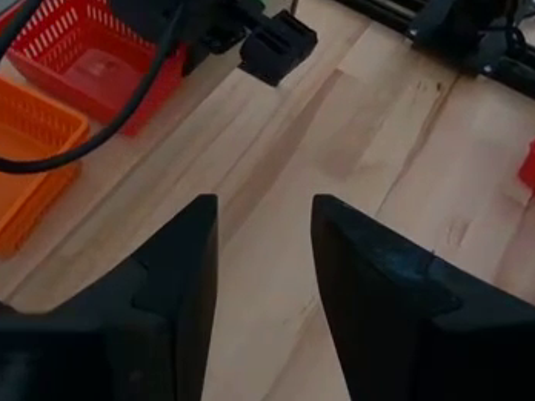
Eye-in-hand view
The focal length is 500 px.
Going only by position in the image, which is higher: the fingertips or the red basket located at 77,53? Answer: The red basket located at 77,53 is higher in the image.
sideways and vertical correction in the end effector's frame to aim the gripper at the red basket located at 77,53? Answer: You'd move 15.5 cm left and 3.5 cm down.
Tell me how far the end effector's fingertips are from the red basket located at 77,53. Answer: 41.4 cm in a straight line.
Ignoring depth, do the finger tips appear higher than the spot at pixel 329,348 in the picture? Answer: Yes.
